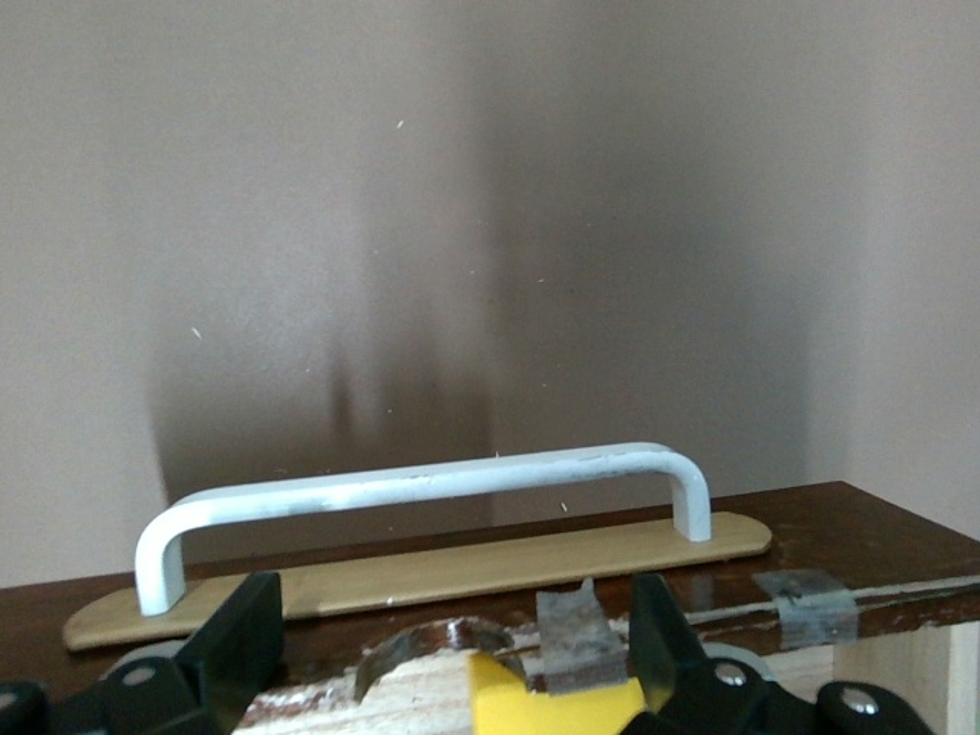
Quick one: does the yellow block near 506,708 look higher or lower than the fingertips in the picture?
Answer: Lower
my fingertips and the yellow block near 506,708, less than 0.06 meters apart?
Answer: Yes
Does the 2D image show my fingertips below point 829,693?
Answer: No
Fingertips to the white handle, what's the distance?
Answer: 0.067 meters
